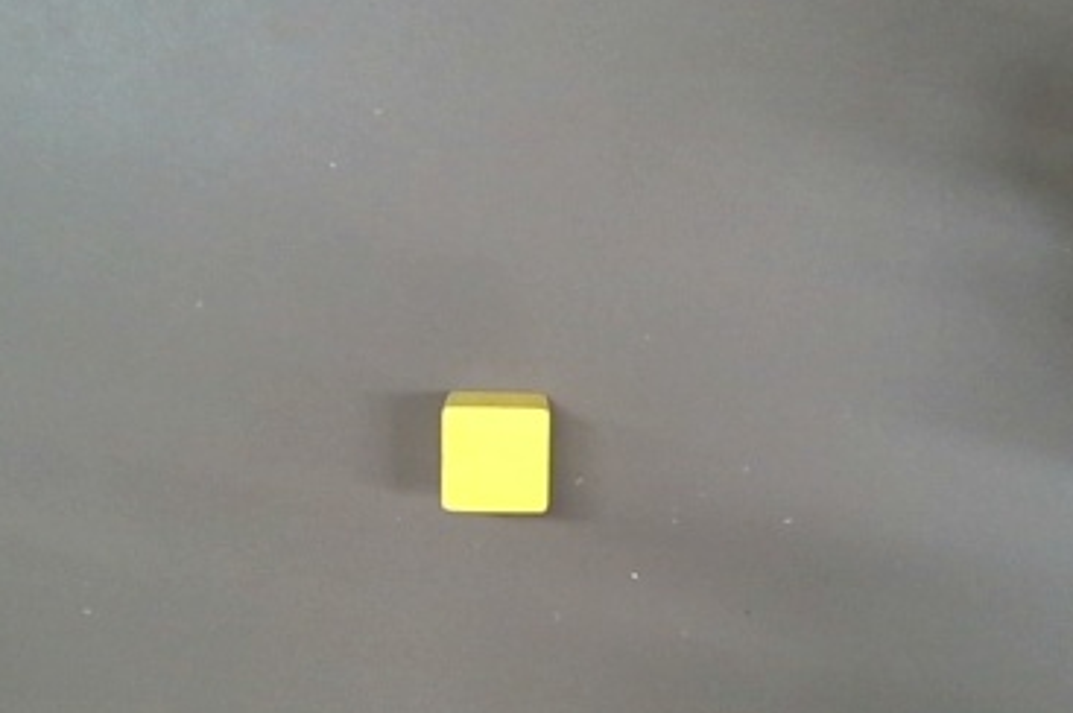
The estimated width of the block is 51 millimetres.
